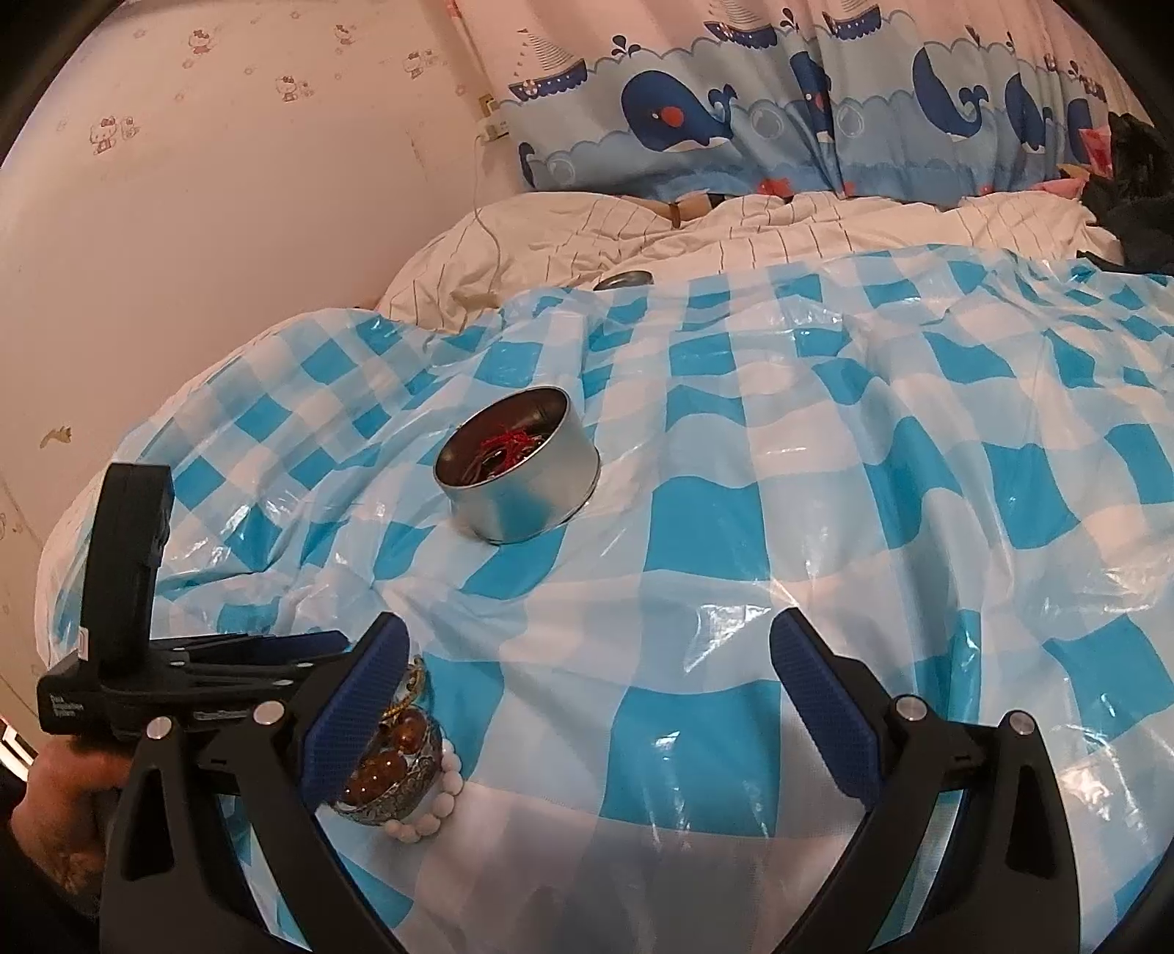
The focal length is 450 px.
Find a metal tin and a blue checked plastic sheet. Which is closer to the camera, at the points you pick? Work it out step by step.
Metal tin: at (548, 485), depth ≈ 25.4 cm
Blue checked plastic sheet: at (927, 448), depth ≈ 15.2 cm
Comparison: 15.2 < 25.4
Closer: blue checked plastic sheet
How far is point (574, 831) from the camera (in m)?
0.11
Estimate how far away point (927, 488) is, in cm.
13.9
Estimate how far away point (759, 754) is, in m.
0.11
